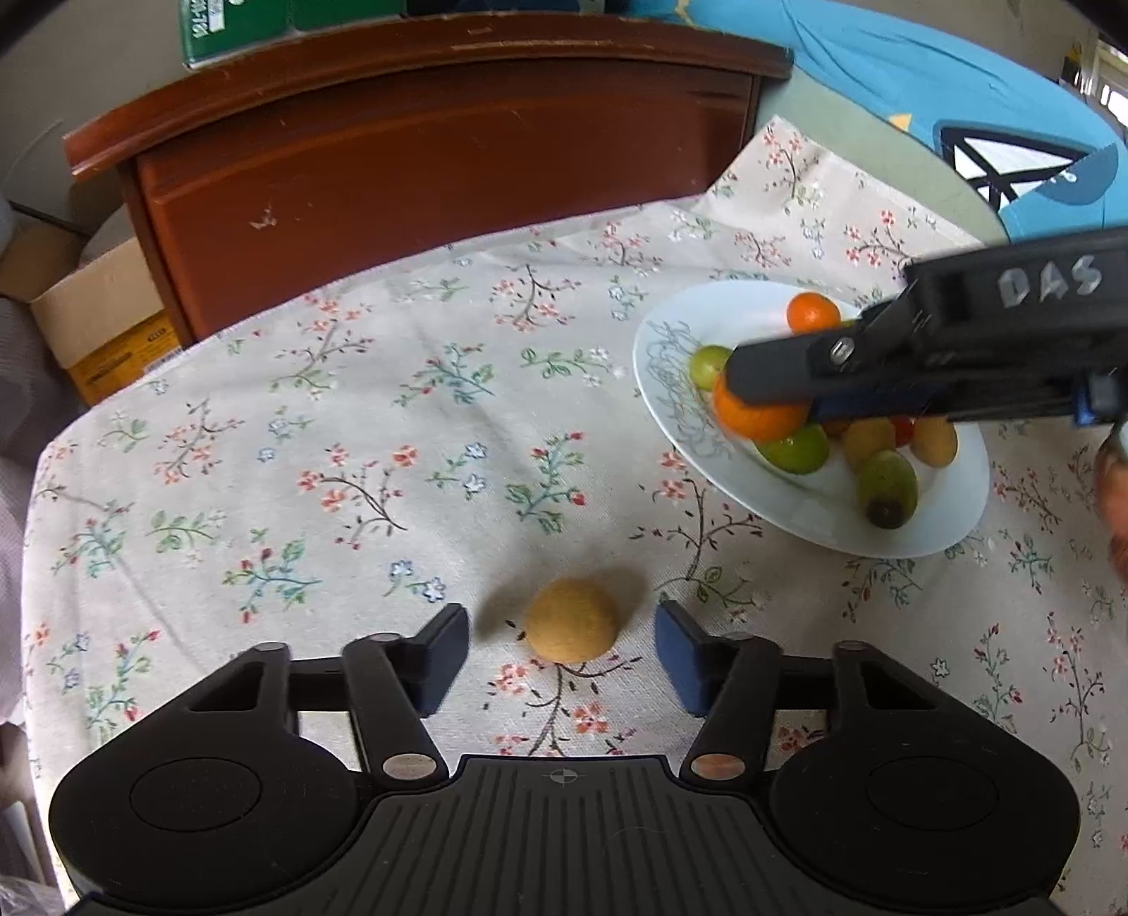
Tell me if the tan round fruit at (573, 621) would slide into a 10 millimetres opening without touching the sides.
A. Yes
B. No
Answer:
B. No
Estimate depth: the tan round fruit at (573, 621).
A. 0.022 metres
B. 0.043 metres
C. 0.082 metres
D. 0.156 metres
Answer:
D. 0.156 metres
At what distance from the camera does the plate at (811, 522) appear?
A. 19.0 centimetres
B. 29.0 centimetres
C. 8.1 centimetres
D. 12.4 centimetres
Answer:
A. 19.0 centimetres
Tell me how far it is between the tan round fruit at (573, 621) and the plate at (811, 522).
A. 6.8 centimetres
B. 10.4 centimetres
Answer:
B. 10.4 centimetres
